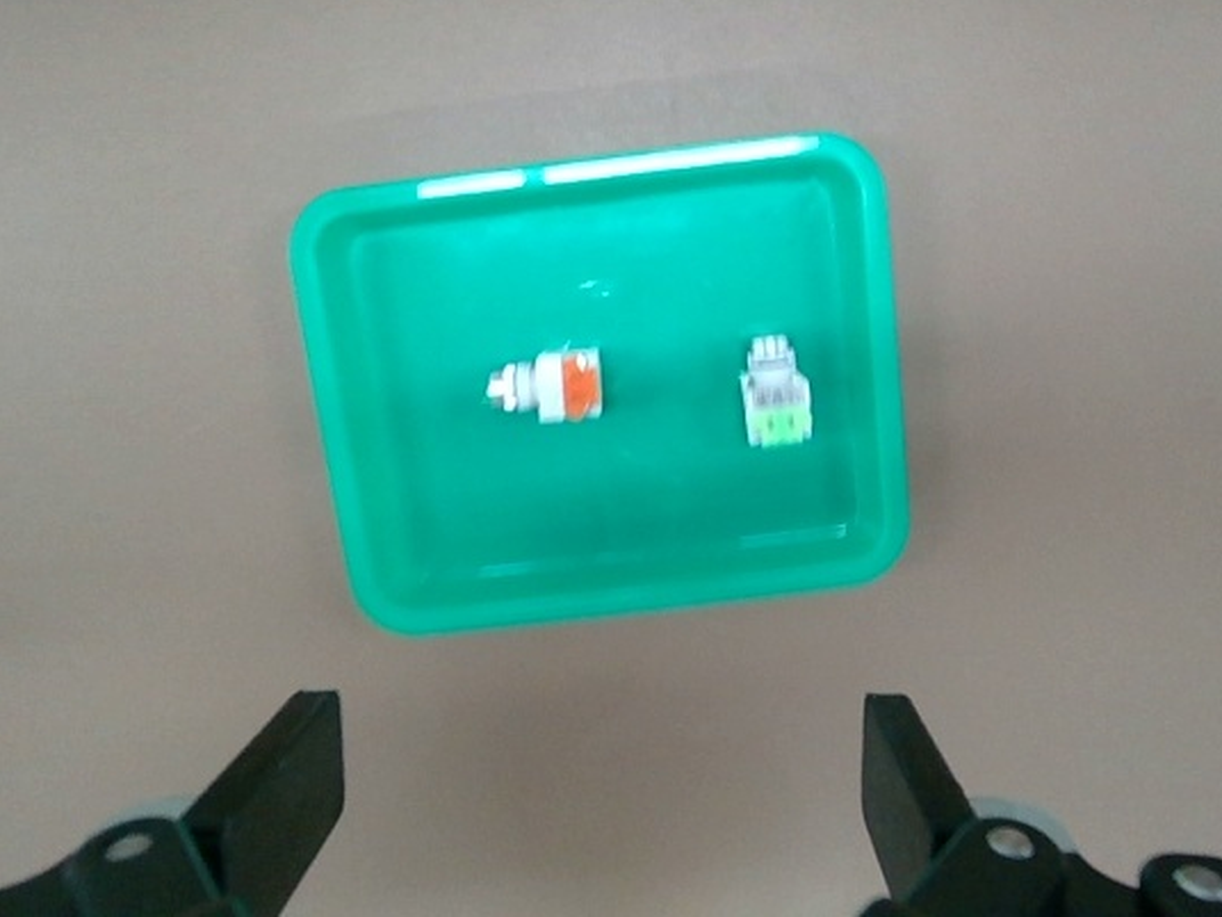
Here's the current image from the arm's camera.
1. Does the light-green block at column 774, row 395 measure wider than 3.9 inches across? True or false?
false
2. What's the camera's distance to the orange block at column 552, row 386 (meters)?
Depth: 0.508 meters.
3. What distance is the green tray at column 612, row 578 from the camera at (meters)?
Maybe 0.538 meters.
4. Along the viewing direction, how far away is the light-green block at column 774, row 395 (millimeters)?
The light-green block at column 774, row 395 sits about 505 millimeters away.
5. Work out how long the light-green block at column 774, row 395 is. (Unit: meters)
I'd say 0.063 meters.
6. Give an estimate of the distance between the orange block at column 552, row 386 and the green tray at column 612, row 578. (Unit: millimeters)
roughly 125 millimeters
